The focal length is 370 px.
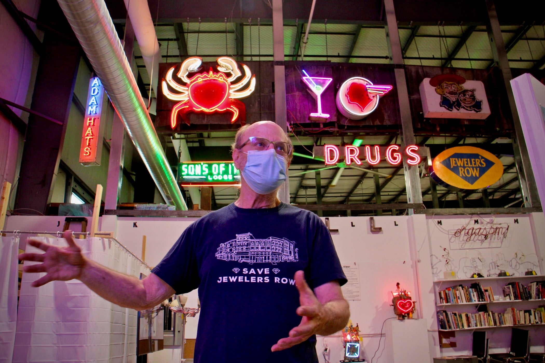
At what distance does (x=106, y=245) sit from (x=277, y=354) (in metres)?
3.68

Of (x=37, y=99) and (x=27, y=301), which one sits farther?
(x=37, y=99)

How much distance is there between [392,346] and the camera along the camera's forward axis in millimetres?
5637

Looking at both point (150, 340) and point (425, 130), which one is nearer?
point (150, 340)

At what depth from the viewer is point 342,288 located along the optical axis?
630 centimetres

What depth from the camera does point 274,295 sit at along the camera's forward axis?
132 cm

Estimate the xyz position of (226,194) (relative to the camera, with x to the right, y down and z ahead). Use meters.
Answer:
(-1.83, 0.50, 14.91)

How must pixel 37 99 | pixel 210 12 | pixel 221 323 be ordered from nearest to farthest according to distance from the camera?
pixel 221 323 < pixel 37 99 < pixel 210 12

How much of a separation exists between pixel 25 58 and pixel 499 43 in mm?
9738

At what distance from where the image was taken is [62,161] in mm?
7355

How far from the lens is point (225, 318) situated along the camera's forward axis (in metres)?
1.30

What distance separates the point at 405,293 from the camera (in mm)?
6031

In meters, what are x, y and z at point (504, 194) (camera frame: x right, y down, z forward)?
(10.20, 0.56, 16.41)

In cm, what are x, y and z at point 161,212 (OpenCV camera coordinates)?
(-195, 54, 655)

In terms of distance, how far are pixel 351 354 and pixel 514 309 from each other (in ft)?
9.31

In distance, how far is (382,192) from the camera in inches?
611

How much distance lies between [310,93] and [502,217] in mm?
4405

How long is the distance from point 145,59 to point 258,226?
7.76 m

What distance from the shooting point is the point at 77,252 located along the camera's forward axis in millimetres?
1322

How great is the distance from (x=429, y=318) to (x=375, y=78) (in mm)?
5039

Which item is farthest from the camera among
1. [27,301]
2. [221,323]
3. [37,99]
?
[37,99]

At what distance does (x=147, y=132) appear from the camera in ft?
20.0
